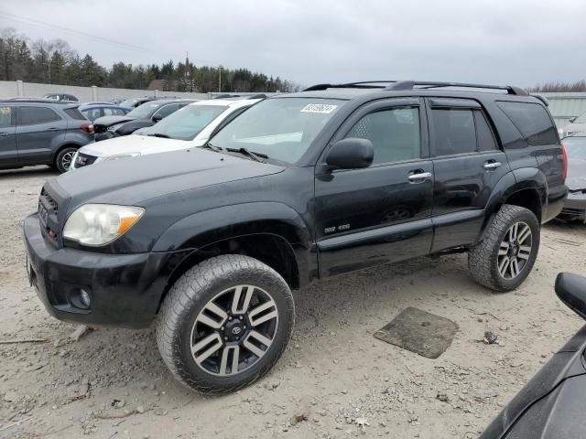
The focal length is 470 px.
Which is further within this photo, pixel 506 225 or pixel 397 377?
pixel 506 225

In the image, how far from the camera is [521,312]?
394cm

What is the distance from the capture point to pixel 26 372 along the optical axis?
9.61 feet

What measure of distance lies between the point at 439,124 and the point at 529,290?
6.18 feet

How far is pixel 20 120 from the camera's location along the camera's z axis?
939 centimetres

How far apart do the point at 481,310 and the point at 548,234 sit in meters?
3.39

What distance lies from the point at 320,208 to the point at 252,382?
1.15m

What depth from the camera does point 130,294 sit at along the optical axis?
2402 millimetres

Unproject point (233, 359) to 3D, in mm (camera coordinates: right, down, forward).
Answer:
(-343, 815, 2729)

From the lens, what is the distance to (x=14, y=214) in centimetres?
643

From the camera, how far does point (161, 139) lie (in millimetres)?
6730

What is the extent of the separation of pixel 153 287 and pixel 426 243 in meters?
2.10

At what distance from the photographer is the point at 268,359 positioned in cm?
285

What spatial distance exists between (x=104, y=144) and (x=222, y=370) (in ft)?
18.2

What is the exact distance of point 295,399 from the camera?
9.02 ft

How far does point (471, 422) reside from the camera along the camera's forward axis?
8.48 ft

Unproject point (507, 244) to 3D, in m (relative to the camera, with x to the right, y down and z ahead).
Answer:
(1.90, 0.22, 4.17)

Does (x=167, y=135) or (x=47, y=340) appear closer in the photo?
(x=47, y=340)

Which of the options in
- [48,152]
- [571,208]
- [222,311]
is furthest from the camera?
[48,152]

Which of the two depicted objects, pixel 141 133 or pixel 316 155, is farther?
pixel 141 133

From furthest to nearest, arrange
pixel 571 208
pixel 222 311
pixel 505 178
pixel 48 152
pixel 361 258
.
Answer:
pixel 48 152, pixel 571 208, pixel 505 178, pixel 361 258, pixel 222 311

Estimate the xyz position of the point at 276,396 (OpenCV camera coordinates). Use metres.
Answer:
(-0.10, 1.04, 2.77)

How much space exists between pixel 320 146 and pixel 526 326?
220 centimetres
